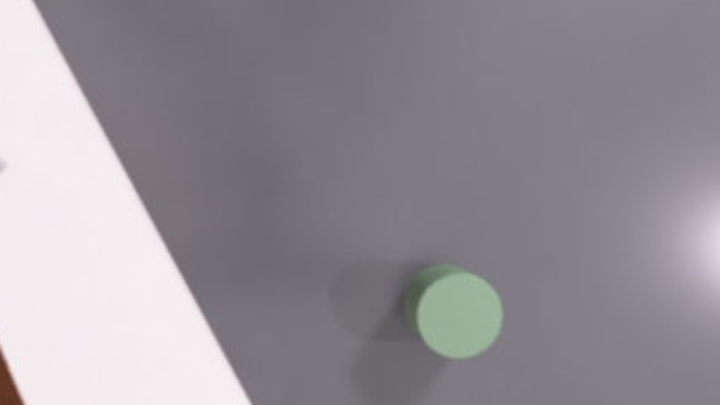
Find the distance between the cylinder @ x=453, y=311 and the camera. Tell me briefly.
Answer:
In this image, the depth of the cylinder @ x=453, y=311 is roughly 236 mm.
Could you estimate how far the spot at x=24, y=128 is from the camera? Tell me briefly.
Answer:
The spot at x=24, y=128 sits 241 mm from the camera.
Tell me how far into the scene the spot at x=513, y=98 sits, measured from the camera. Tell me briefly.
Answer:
The spot at x=513, y=98 sits 262 mm from the camera.
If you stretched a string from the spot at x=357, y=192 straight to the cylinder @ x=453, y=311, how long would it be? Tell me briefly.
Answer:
Taking depth into account, the spot at x=357, y=192 and the cylinder @ x=453, y=311 are 59 mm apart.
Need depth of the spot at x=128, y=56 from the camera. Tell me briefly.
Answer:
From the viewpoint of this photo, the spot at x=128, y=56 is 244 mm away.
